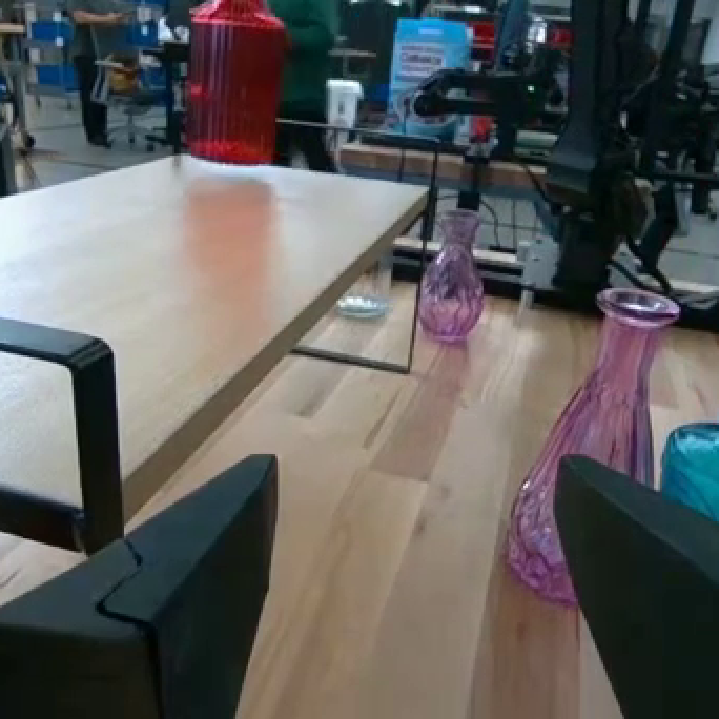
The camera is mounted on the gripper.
If a level laser beam moves downward across the image from its top, which of the ribbed red vase seen at (x=236, y=68) or the pink vase seen at (x=600, y=432) does it cross first?

The ribbed red vase.

If a spotlight sweeping sideways lit the pink vase seen at (x=600, y=432) first and then the ribbed red vase seen at (x=236, y=68), which way was it moving, left or right?

Left.

From the middle of the image, which direction, right or left, should a sideways sweep go so that it meets the ribbed red vase seen at (x=236, y=68) on its way to the border?

Left.

Would the centre of the photo get closer to the pink vase seen at (x=600, y=432) if the pink vase seen at (x=600, y=432) were nudged slightly leftward?

Yes.

